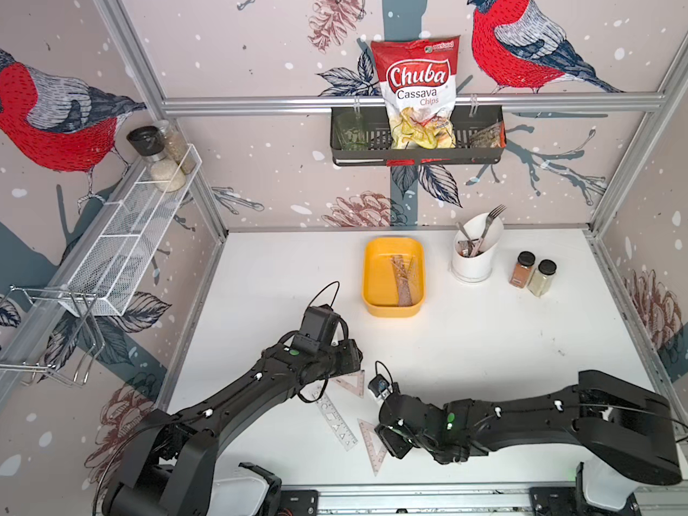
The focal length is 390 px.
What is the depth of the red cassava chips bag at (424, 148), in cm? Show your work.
Physical size: about 13.9 cm
Edge pixels: (393, 149), (454, 147)
Size in the image = sqrt((454 - 393)^2 + (149 - 147)^2) = 61 px
Depth = focal length * physical size / size in the image = 390 * 13.9 / 61 = 88.9 cm
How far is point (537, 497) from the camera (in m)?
0.755
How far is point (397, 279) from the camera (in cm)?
109.5
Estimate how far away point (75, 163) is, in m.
0.727
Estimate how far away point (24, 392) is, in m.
0.621
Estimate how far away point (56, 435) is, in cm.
67.1
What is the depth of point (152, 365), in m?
0.941
